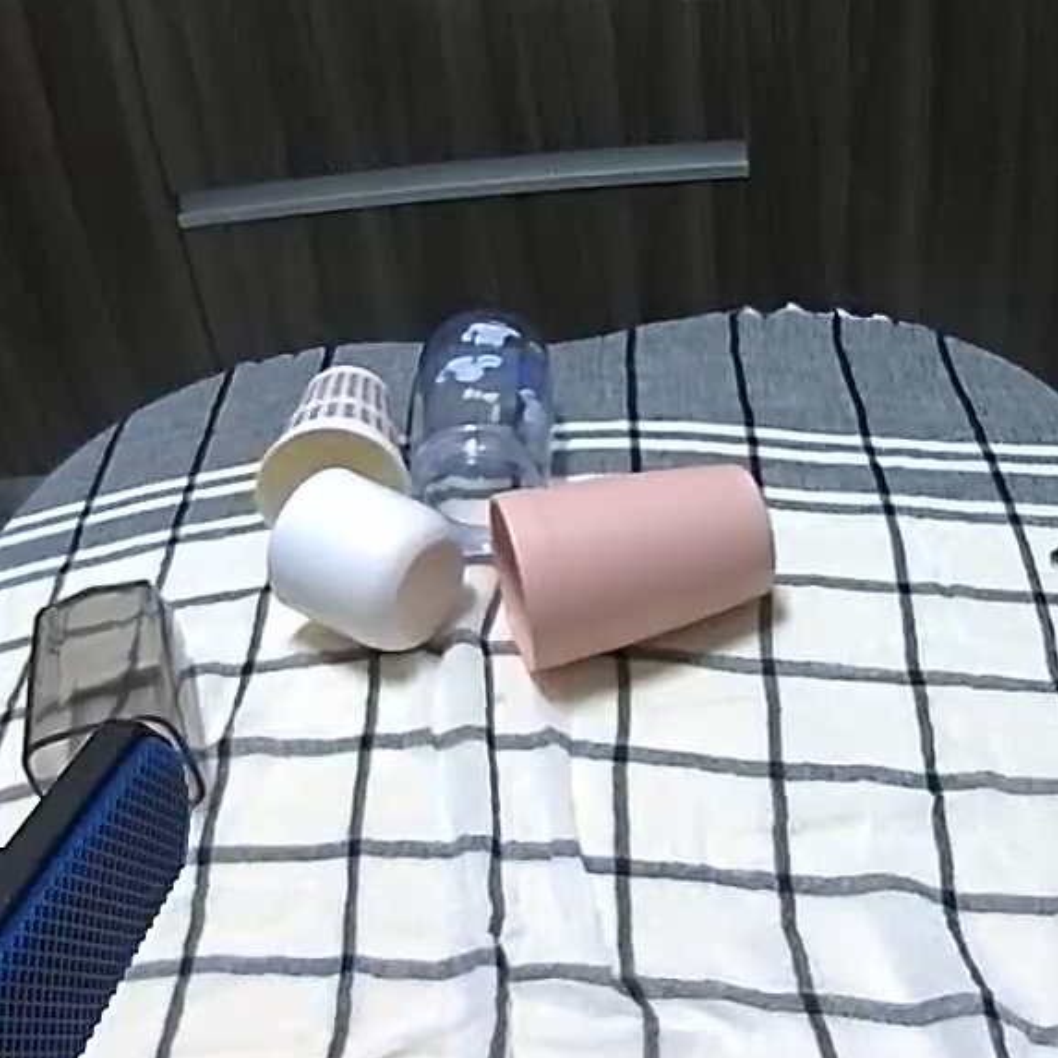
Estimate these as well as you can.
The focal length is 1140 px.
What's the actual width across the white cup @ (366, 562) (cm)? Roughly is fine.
8 cm
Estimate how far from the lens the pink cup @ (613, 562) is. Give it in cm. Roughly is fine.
43 cm
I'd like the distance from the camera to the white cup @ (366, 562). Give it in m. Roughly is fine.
0.44 m
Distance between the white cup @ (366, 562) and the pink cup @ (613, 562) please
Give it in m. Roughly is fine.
0.10 m
